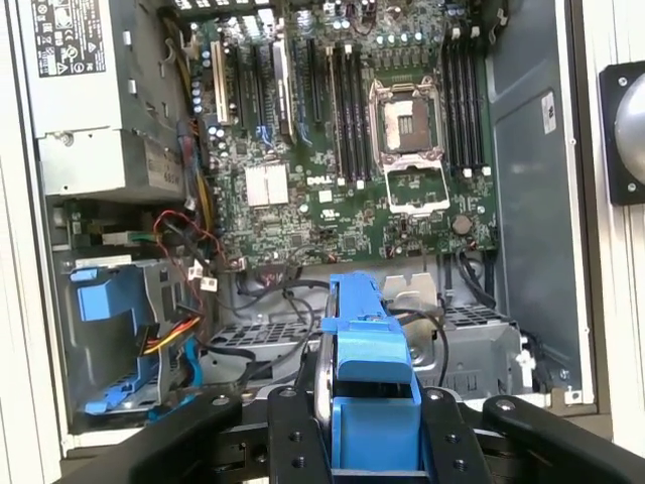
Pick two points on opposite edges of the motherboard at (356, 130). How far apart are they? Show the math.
Physical size ≈ 31.5 cm
Opposite edges: (202, 142), (487, 120)
Size in the image = √((487 - 202)² + (142 - 120)²) = 286 px
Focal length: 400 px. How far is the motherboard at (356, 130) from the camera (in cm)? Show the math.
Distance from the camera = focal length · physical size / size in the image = 400 · 31.5 / 286 = 44.1 cm
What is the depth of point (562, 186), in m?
0.303
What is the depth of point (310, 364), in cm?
11.9
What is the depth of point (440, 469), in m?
0.075
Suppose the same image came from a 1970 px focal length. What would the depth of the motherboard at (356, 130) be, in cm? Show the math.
Distance from the camera = focal length · physical size / size in the image = 1970 · 31.5 / 286 = 217.0 cm
